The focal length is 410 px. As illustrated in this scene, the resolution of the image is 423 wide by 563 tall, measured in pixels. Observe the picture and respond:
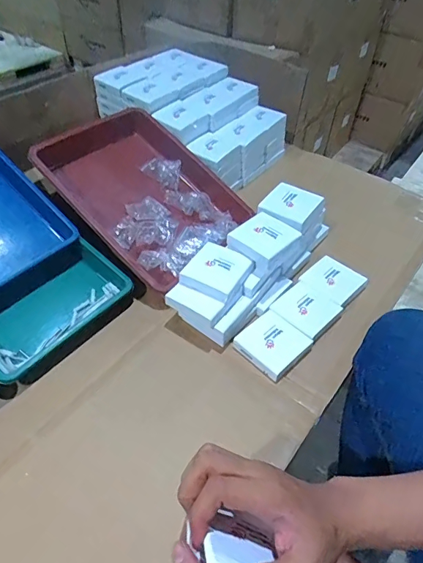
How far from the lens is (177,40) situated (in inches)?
45.05

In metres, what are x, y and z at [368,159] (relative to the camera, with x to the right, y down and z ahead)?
(0.822, -0.638, 2.132)

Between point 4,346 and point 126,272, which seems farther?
point 126,272

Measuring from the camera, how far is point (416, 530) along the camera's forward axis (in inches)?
13.52

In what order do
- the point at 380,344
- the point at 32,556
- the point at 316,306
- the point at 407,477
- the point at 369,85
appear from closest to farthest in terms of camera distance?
the point at 407,477 < the point at 32,556 < the point at 380,344 < the point at 316,306 < the point at 369,85

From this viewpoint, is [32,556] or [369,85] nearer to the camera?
[32,556]

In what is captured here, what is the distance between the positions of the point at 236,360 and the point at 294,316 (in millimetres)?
117

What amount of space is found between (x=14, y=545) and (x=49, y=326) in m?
0.281

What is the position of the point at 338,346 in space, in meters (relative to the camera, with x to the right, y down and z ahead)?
(0.192, 0.098, 0.615)

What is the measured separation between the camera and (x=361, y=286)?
69.1 centimetres

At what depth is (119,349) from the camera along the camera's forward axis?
621 millimetres

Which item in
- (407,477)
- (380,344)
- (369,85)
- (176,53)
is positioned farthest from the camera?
(369,85)

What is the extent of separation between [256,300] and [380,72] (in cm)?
173.6

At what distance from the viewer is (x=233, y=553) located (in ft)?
0.964

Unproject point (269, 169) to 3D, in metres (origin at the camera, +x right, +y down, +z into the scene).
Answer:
(0.149, -0.288, 1.046)

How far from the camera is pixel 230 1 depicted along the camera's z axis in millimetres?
1355

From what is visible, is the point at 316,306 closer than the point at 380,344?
No

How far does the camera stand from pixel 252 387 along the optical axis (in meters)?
0.577

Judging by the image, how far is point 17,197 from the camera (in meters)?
0.691

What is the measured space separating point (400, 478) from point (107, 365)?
408 mm

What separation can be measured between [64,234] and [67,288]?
9.2cm

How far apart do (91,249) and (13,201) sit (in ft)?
0.527

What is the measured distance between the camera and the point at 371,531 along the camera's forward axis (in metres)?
0.335
